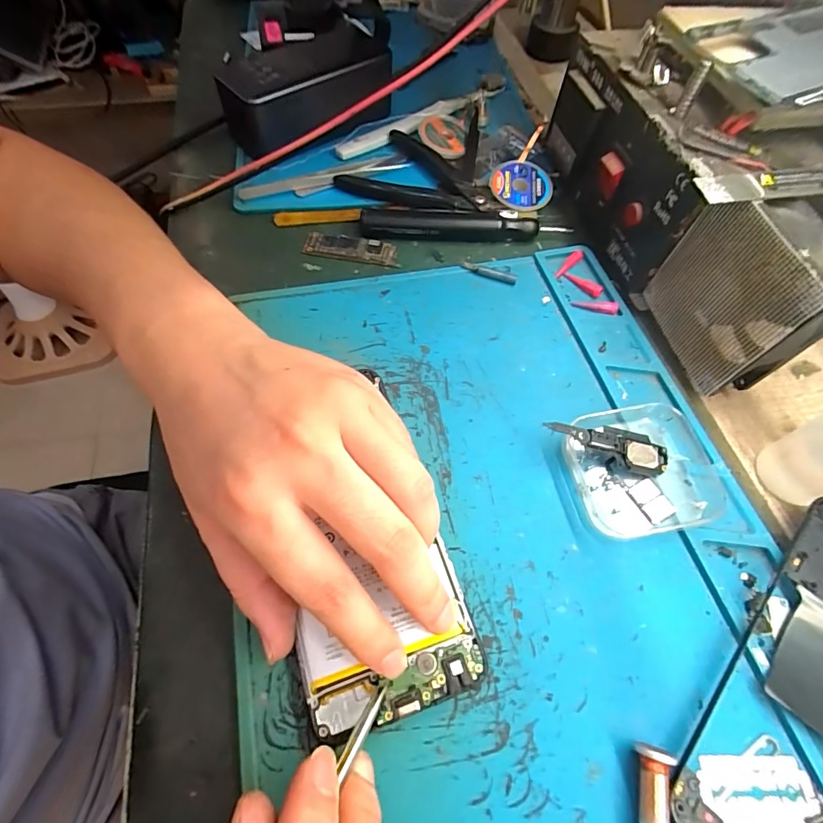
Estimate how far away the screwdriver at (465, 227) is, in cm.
30.4
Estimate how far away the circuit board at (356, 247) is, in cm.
29.8
